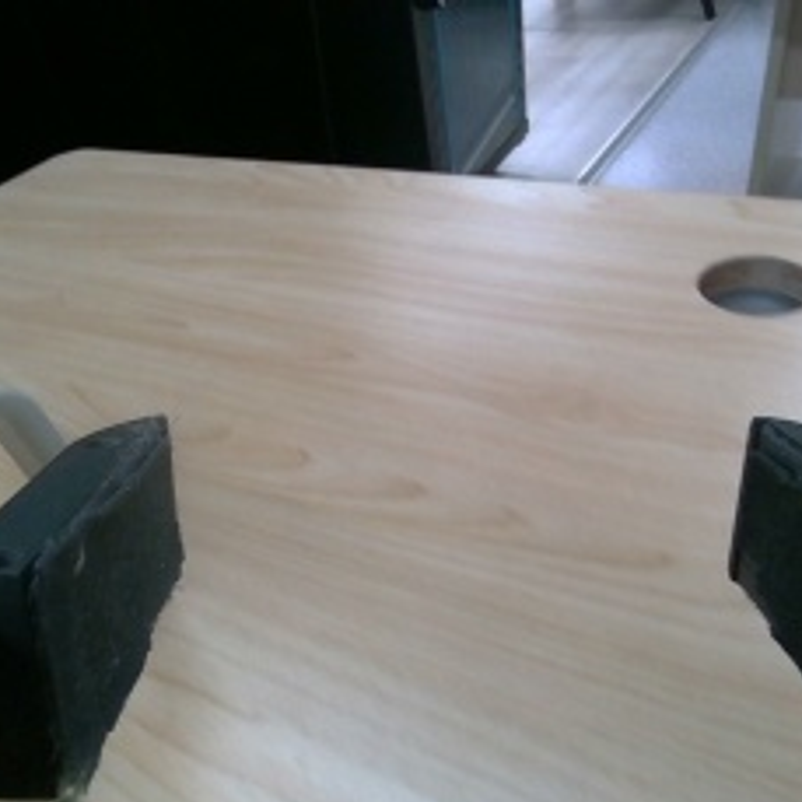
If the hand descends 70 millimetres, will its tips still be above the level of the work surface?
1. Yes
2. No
1. Yes

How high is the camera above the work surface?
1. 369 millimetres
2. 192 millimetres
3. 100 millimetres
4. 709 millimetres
2. 192 millimetres

